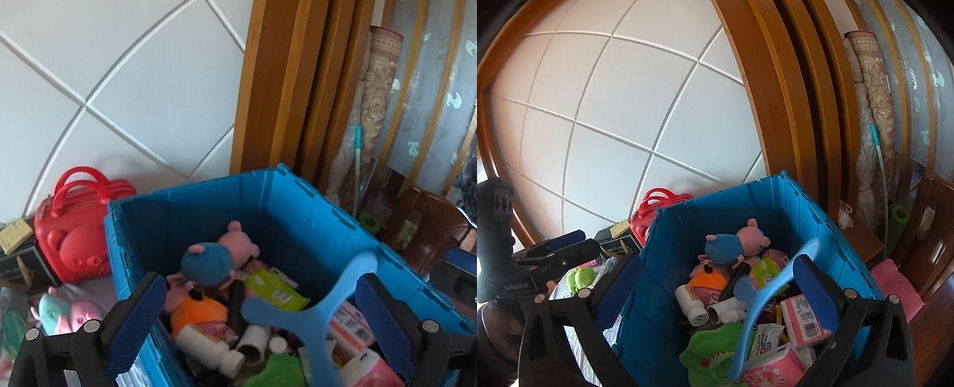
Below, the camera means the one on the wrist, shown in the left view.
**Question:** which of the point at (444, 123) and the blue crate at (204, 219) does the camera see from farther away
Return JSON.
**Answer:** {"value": "point at (444, 123)"}

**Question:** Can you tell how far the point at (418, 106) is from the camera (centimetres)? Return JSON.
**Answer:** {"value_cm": 98}

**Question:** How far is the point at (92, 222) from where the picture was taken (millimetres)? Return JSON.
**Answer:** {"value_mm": 492}

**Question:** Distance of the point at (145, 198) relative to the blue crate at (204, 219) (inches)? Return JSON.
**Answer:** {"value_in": 6}

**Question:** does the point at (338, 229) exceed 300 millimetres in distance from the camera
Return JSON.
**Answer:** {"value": true}

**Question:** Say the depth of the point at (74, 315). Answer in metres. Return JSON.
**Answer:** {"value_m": 0.42}

